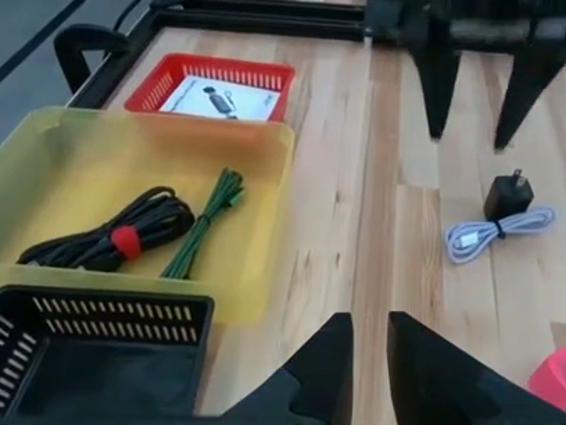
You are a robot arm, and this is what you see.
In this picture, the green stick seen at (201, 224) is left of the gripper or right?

left

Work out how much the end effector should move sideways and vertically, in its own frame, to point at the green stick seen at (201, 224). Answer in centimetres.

left by 12.8cm, down by 5.6cm

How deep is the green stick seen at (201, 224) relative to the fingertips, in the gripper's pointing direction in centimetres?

roughly 28.9cm

